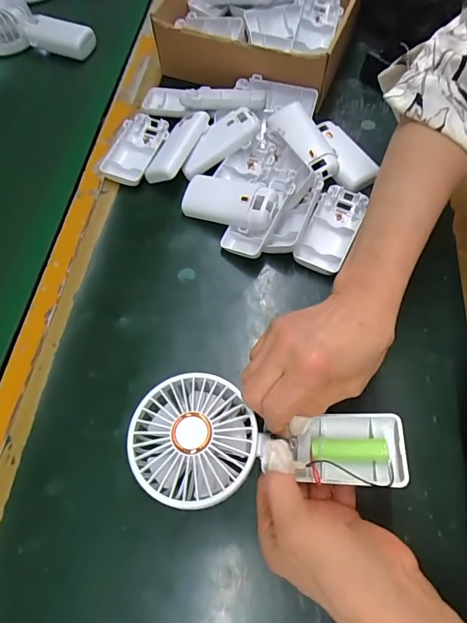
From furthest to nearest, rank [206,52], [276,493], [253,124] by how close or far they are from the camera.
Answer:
[206,52] → [253,124] → [276,493]

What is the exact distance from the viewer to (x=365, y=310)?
24.2cm

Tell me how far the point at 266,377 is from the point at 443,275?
216 millimetres

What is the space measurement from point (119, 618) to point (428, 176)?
0.359 meters

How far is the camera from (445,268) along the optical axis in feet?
1.151

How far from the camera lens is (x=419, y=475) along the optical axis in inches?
10.91

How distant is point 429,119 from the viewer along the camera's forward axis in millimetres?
255

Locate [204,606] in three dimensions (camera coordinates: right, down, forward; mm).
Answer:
(-19, 195, 250)

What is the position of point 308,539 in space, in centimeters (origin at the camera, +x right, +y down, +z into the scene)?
(3.9, 11.9, 19.7)

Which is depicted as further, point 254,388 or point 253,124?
point 253,124

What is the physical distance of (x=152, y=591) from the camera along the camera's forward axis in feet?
0.834

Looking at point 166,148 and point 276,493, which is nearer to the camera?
point 276,493

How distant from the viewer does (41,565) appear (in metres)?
0.263

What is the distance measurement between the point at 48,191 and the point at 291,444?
0.617 meters

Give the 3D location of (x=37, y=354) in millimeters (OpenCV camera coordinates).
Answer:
(-170, 37, 324)

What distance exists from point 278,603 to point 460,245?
1.104 feet

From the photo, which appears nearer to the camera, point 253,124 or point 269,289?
point 269,289

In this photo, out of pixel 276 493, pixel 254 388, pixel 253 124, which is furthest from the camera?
pixel 253 124

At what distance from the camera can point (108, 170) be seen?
397 millimetres

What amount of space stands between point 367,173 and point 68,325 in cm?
32.8

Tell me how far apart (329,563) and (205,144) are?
377 mm

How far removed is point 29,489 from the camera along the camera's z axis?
28.2 cm

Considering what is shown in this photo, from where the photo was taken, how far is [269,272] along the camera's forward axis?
353 millimetres
